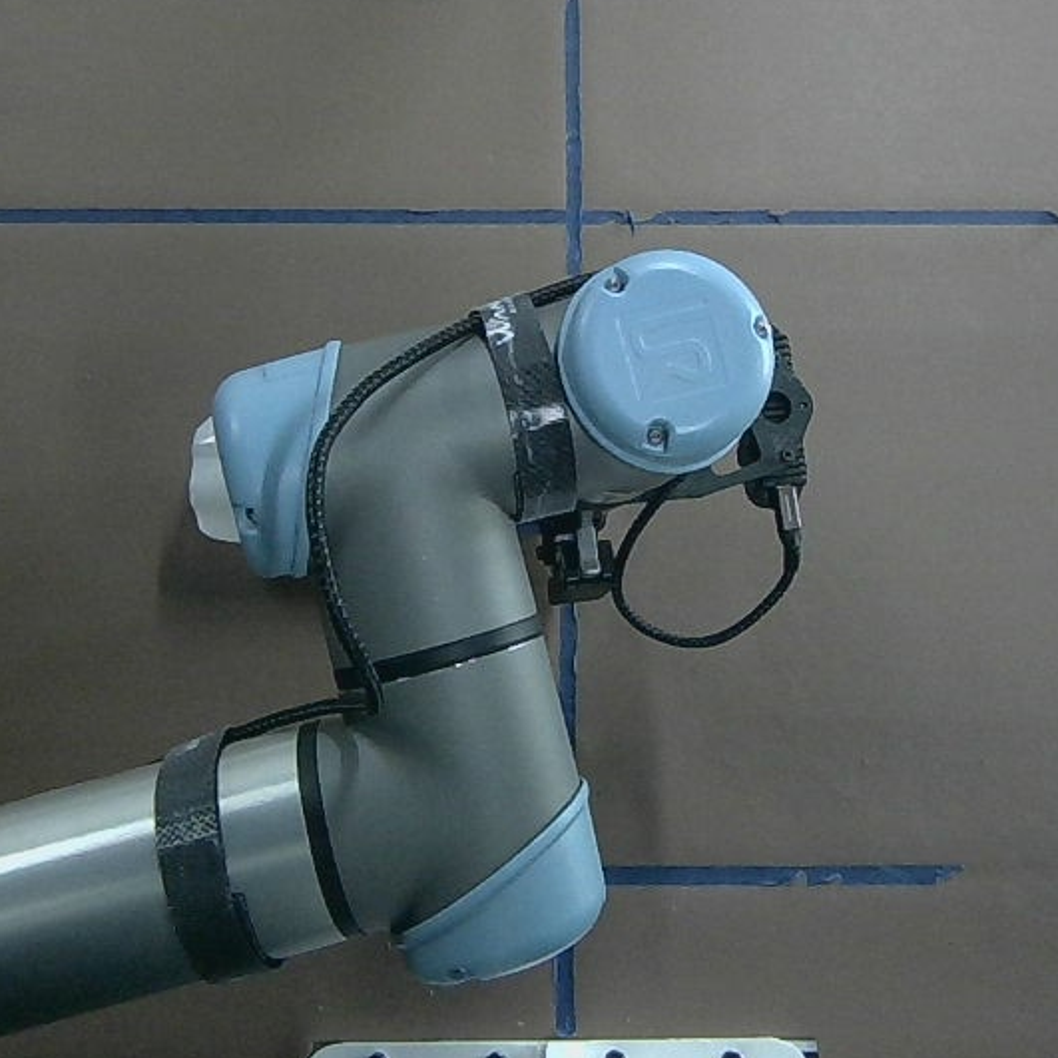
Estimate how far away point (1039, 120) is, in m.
0.927
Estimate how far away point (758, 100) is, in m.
0.931
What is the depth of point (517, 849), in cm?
46.0
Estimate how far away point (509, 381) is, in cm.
48.1
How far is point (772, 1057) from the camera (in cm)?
71.4
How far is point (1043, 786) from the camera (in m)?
0.773
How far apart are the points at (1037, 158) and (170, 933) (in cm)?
71.0
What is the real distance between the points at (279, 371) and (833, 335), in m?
0.462
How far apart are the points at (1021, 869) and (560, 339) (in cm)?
46.0
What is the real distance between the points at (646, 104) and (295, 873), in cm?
60.3
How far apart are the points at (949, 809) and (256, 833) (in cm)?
44.4
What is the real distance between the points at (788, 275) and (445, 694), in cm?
48.9
